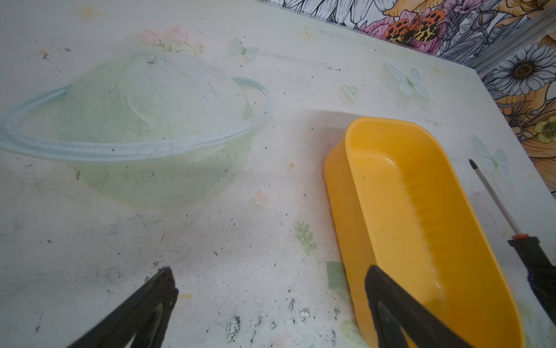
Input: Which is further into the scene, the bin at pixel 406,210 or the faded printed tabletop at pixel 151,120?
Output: The bin is more distant.
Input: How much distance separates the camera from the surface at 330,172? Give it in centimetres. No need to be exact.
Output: I'd say 24 cm.
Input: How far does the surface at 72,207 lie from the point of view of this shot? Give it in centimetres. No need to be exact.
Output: It's roughly 17 cm from the lens.
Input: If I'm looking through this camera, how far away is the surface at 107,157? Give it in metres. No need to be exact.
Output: That's 0.19 m.
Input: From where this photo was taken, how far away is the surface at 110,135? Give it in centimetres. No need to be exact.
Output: Looks like 20 cm.
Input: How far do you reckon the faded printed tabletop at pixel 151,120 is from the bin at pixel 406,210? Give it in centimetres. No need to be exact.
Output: I get 36 cm.
